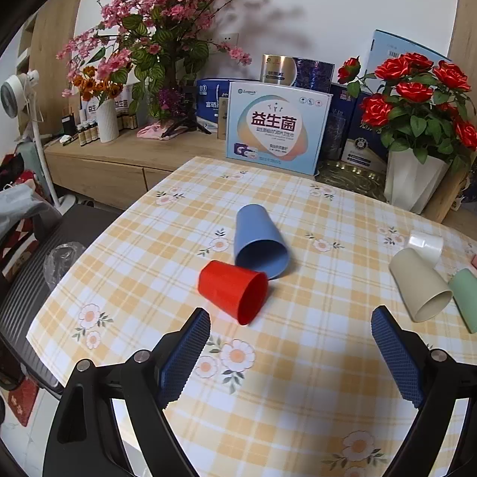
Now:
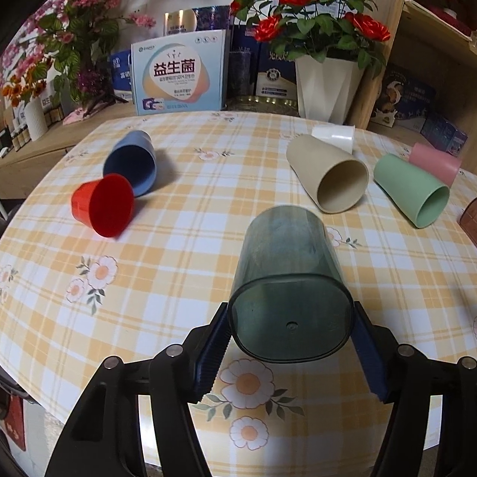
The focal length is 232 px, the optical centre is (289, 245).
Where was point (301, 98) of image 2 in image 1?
[390, 183]
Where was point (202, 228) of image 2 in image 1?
[329, 328]
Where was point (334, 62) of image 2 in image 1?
[430, 159]
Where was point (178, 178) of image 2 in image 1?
[299, 268]
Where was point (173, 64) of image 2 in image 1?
[273, 117]
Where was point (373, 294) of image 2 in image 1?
hidden
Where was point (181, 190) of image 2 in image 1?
[305, 284]
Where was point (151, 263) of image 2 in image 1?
[288, 355]
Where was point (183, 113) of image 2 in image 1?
[282, 176]
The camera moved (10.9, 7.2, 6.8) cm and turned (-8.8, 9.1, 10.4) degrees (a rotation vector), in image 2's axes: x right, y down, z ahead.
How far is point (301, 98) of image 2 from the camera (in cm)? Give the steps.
Same point in image 1: (390, 183)
Lens distortion: too large to triangulate
Depth by eye ≈ 48.6 cm
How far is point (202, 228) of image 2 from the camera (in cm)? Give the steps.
Same point in image 1: (329, 328)
Lens distortion: too large to triangulate
Depth by eye ≈ 22.7 cm
